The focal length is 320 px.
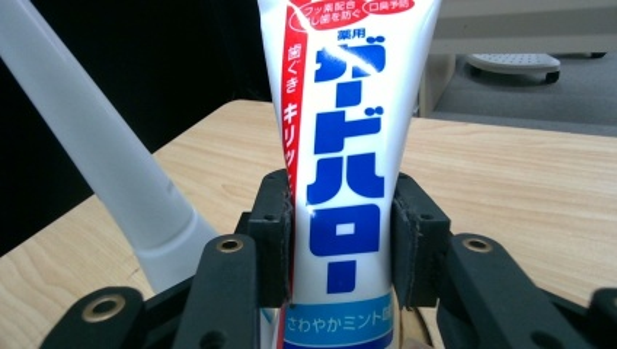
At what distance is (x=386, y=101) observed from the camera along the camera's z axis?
85 millimetres

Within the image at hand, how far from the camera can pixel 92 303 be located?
2.17 inches

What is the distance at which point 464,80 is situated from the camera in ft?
5.18

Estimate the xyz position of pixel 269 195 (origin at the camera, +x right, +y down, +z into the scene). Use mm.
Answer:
(-10, 6, 86)

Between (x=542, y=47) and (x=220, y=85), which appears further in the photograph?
(x=220, y=85)

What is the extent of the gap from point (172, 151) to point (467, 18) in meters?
1.09

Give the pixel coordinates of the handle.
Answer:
[109, 167]

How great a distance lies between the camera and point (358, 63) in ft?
0.28

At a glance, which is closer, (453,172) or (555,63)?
(453,172)

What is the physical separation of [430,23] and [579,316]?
3.02 inches

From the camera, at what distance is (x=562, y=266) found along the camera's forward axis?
199 mm

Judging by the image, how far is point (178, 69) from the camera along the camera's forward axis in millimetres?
1164

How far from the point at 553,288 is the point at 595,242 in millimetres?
51

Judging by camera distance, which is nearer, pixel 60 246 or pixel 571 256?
pixel 571 256

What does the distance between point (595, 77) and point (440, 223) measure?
1822 millimetres

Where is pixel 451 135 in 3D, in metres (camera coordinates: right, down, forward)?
(0.150, -0.040, 0.329)

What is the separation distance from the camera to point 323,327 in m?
0.08

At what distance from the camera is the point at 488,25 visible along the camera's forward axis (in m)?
1.05

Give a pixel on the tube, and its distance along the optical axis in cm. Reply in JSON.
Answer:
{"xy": [349, 182], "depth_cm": 8.4}
